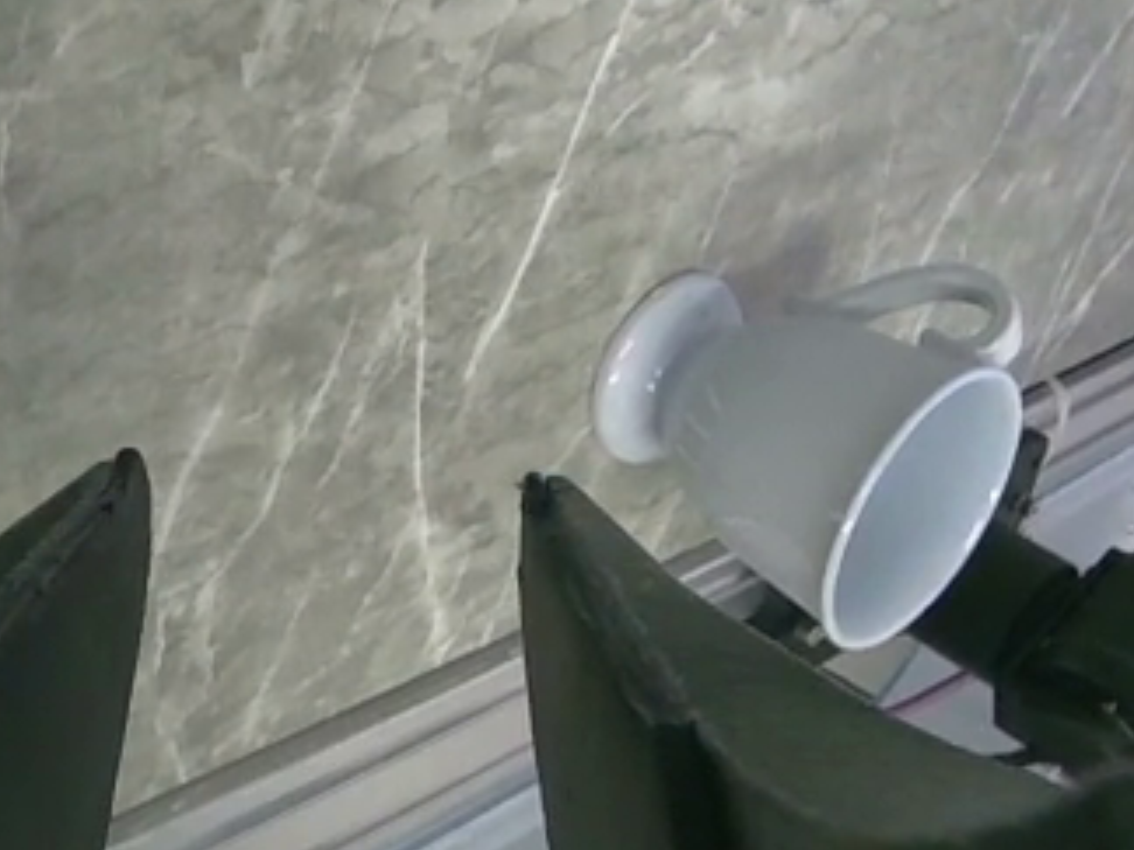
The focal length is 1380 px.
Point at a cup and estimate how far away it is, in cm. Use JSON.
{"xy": [838, 449], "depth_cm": 35.0}
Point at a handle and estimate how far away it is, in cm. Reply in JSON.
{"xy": [988, 344], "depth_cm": 38.4}
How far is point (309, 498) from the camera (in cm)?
35.9
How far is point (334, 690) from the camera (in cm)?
39.8
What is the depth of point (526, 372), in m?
0.39
